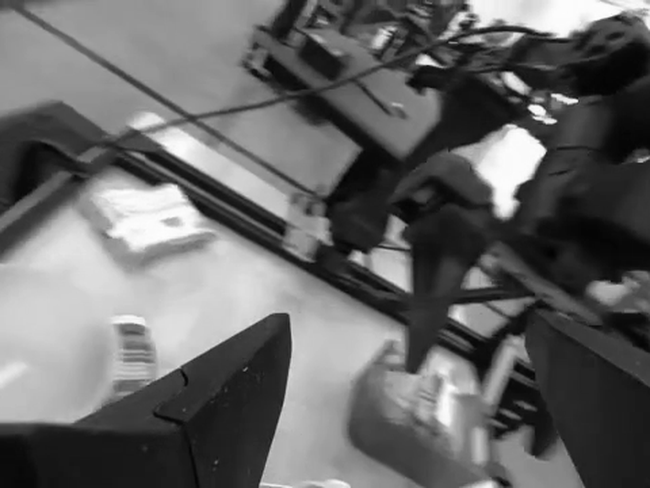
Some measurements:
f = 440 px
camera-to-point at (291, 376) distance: 58.5 centimetres.
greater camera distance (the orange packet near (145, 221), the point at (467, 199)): The orange packet near (145, 221).
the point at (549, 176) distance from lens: 24.2 centimetres.
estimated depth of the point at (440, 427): 51.6 centimetres.
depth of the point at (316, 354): 63.3 centimetres.
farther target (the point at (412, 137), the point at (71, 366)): The point at (412, 137).
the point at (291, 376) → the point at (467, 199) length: 44.2 centimetres.
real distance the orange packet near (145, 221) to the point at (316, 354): 29.1 centimetres.
